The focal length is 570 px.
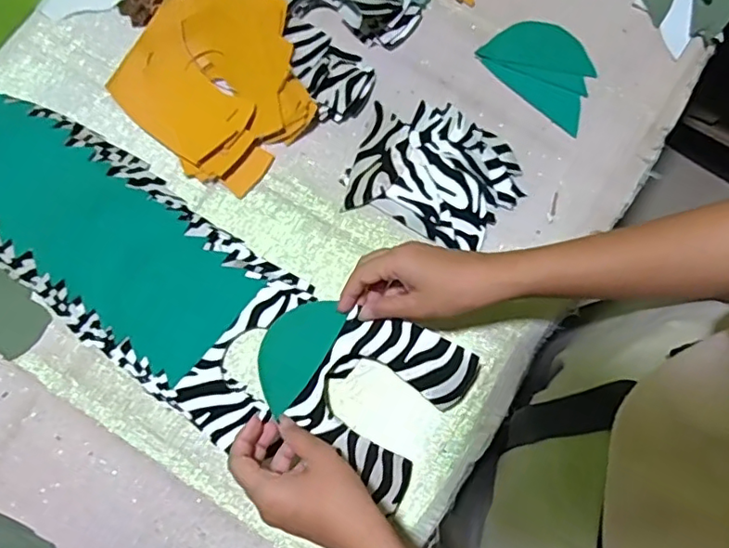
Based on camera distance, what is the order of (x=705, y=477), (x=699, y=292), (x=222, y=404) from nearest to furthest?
(x=705, y=477) → (x=699, y=292) → (x=222, y=404)

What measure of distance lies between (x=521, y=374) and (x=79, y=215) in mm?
435

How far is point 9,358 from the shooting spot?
1.691ft

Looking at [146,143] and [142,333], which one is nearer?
[142,333]

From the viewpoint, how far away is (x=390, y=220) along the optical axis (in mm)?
533

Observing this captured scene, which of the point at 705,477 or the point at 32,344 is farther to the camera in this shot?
the point at 32,344

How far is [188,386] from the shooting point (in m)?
0.49

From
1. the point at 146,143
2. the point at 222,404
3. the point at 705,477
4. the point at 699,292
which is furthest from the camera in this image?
the point at 146,143

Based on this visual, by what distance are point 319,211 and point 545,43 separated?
28.9cm

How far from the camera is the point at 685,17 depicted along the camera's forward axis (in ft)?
1.86

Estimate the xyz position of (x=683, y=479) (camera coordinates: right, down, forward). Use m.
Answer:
(0.133, 0.086, 0.236)

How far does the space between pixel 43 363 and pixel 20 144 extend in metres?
0.22

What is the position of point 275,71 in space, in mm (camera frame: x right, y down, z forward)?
(-83, -190, 533)

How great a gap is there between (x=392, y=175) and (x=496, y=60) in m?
0.17

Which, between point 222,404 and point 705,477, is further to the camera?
point 222,404

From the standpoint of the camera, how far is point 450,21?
0.58 meters

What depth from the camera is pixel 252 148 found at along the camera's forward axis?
0.55m

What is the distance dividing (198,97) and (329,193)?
0.524 ft

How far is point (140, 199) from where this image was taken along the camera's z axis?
53.7cm

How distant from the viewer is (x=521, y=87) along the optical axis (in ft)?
1.85

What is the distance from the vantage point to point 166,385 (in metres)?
0.50

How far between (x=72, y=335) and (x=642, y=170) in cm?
55.7

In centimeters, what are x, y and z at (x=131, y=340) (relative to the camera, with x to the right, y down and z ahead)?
(-20.8, 5.9, 50.5)
